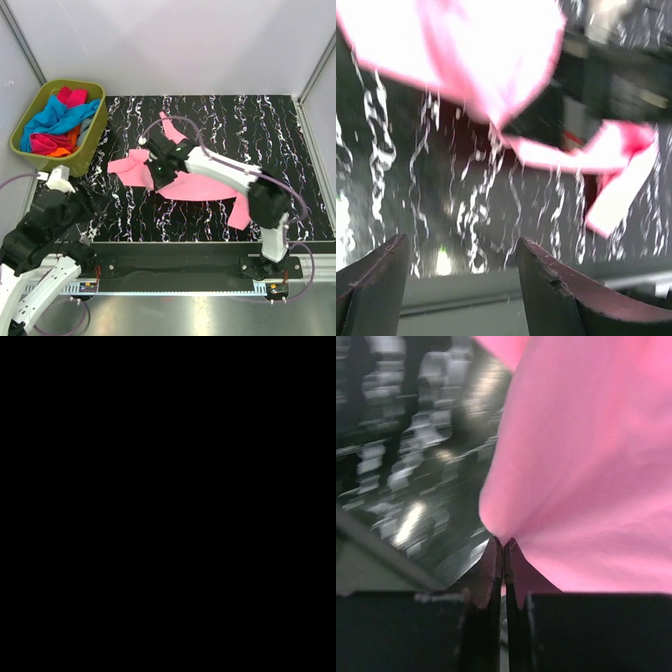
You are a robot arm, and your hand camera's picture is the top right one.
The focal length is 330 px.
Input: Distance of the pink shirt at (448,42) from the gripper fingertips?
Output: about 12.7 inches
